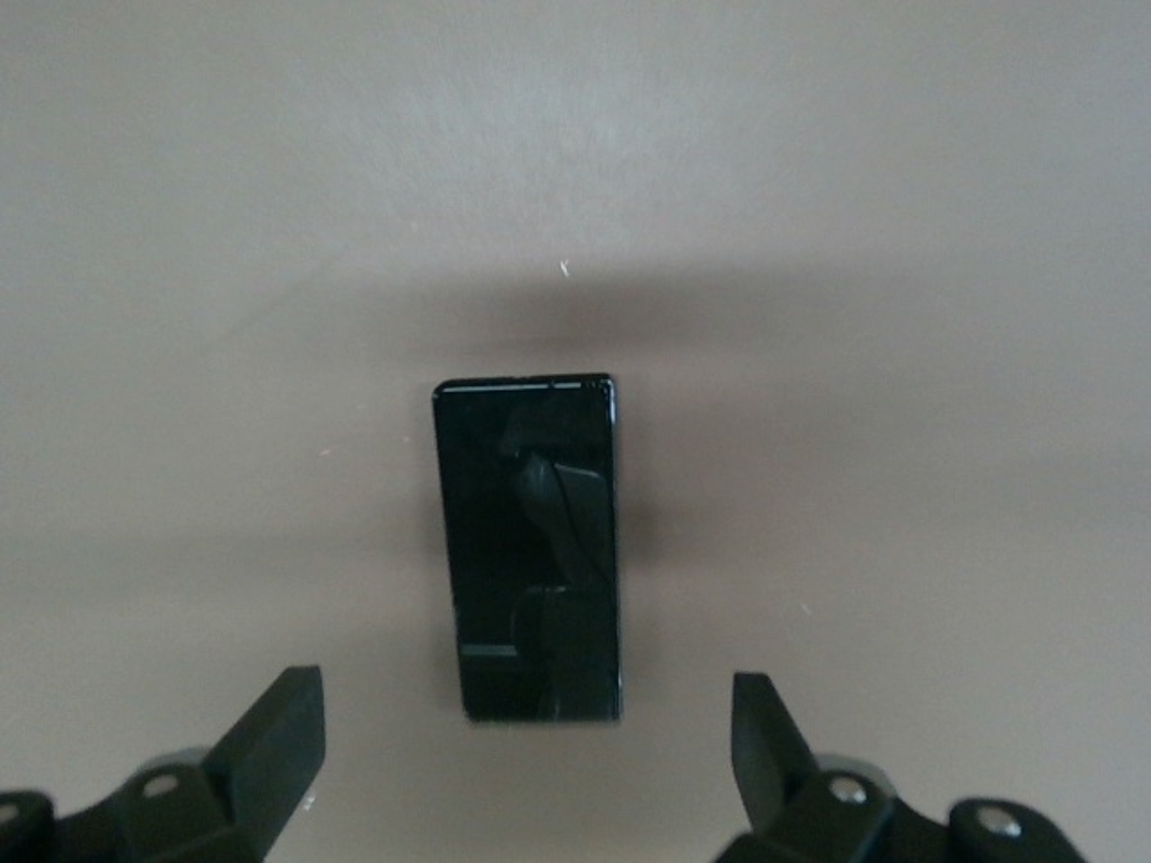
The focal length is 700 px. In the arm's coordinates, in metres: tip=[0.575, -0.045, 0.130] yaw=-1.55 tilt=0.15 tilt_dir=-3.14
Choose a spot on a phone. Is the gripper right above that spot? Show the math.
Phone: at (526, 444)
Going straight down, the gripper lands at: (550, 509)
Gap right in the picture ≈ -0.008 m
Gap up in the picture ≈ 0.026 m
Picture right, in the arm's axes = (cos(yaw), sin(yaw)) = (cos(-1.55), sin(-1.55)) = (0.021, -1.000)
Picture up, in the arm's axes = (-sin(yaw), cos(yaw)) = (1.000, 0.021)
Move = gap right * picture right + gap up * picture up = -0.008 * (0.021, -1.000) + 0.026 * (1.000, 0.021) = (0.026, 0.009) m
New position = tip + move = (0.575, -0.045) + (0.026, 0.009) = (0.601, -0.036) m
Length of the move = sqrt(0.026^2 + 0.009^2) = 0.028 m
Lined up (within 0.02 m)? 0.028 >= 0.02, so no
